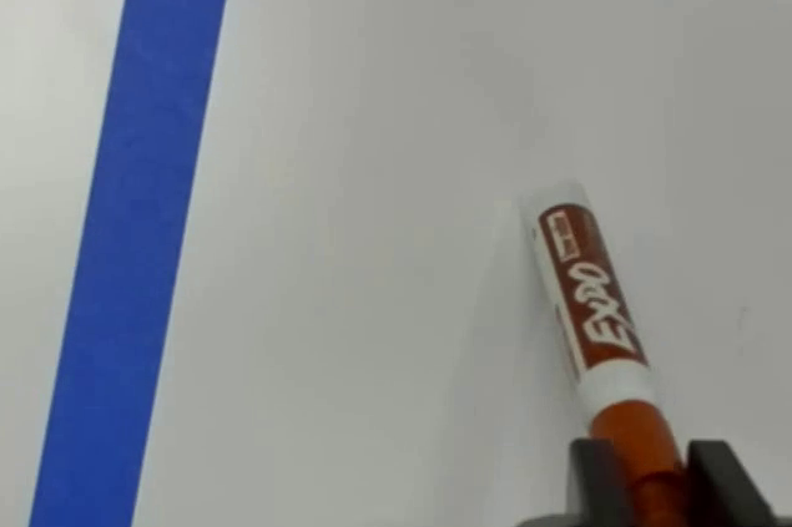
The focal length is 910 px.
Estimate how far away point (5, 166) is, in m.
0.22
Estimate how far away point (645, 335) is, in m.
0.27
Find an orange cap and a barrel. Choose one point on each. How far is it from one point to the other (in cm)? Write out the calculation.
Orange cap: at (635, 434), depth ≈ 17.5 cm
Barrel: at (596, 284), depth ≈ 21.3 cm
Gap across the image ≈ 3.4 cm
Depth gap = 21.3 - 17.5 = 3.8 cm
Total distance = √(gap across the image² + depth gap²) = √(3.4² + 3.8²) = 5.1 cm
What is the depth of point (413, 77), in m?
0.25
